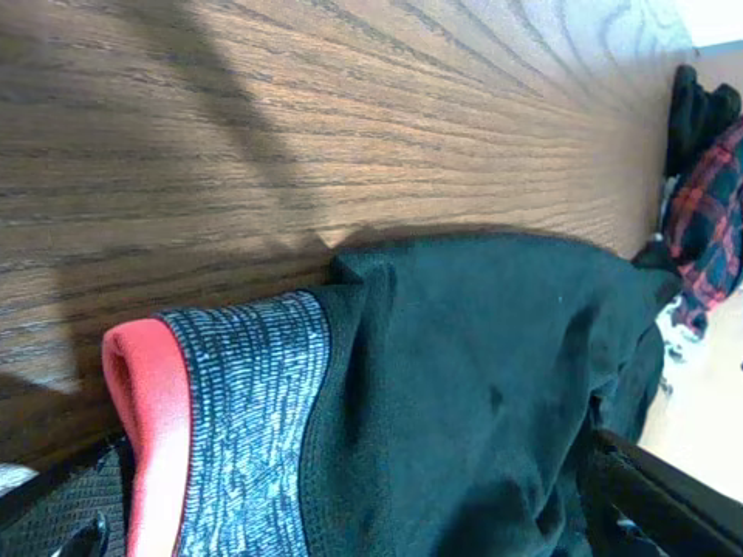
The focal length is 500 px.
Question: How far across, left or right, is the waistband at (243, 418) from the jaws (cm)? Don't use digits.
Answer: two centimetres left

